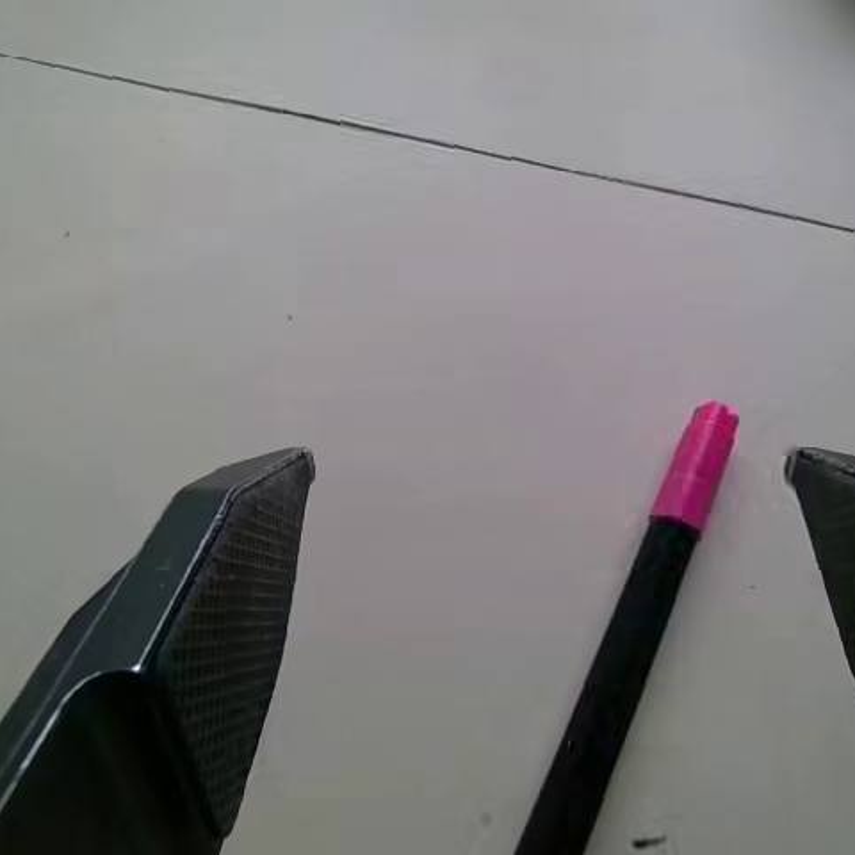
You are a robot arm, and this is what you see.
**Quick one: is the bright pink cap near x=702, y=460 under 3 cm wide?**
Yes.

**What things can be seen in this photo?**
A black marker with a bright pink cap and two dark gripper fingers are visible over a pale surface.

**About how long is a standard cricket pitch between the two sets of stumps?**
A cricket pitch is about 20 metres (22 yards) long between the stumps.

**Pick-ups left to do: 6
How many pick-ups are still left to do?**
6 pick-ups

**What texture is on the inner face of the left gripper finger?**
A fine grid of small ridges

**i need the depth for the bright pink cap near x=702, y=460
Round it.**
Approx. 17 cm.

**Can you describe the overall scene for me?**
A gripper is open above a pale grey surface with a thin dark line running across it. A marker lies at a slant between the two fingers, closer to the right one. The rest of the surface is mostly bare, with a few small specks and marks.

